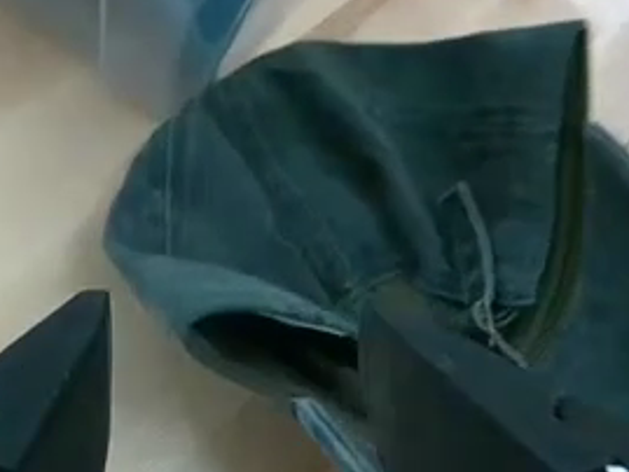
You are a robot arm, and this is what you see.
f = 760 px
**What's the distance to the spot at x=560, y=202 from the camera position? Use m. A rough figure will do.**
0.28 m

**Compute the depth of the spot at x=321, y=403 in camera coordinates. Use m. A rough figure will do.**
0.20 m

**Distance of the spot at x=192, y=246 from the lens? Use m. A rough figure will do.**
0.25 m

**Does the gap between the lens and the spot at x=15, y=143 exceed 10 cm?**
yep

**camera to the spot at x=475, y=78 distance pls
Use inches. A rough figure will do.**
12 in

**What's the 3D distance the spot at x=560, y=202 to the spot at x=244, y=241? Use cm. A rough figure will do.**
11 cm

